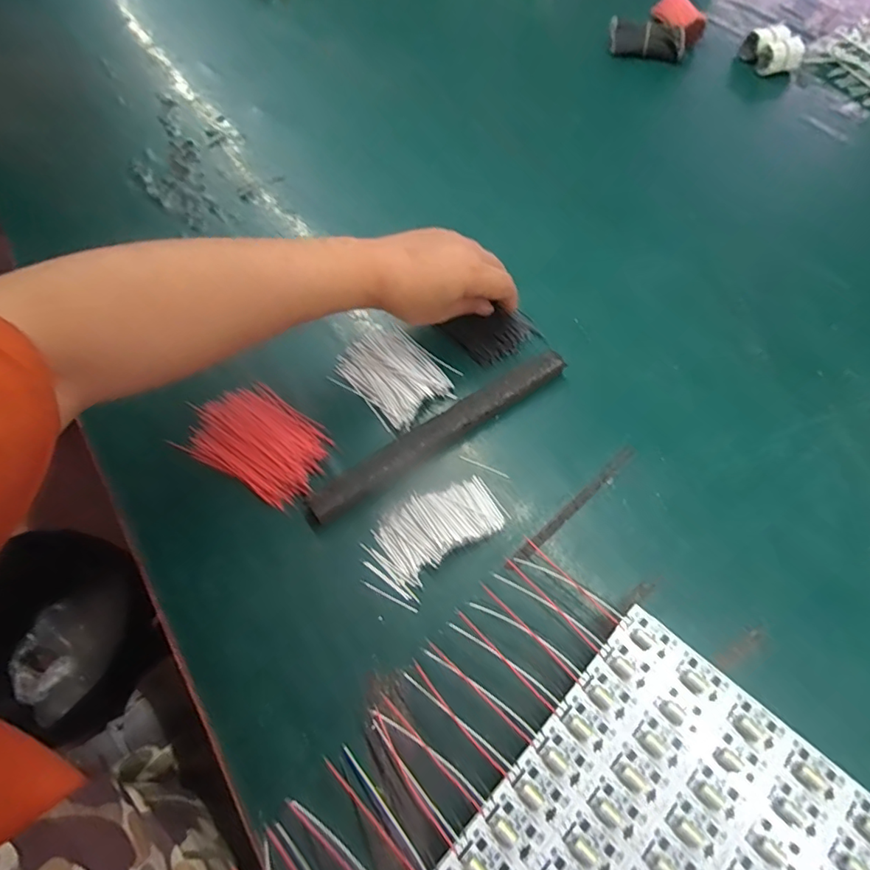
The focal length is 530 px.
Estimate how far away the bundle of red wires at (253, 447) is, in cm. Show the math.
Edge pixels: (202, 406), (315, 475)
Physical size ≈ 10.4 cm
Size in the image = √((315 − 202)² + (475 − 406)²) = 132 px
Distance = focal length × physical size ÷ size in the image = 530 × 10.4 ÷ 132 = 41.8 cm
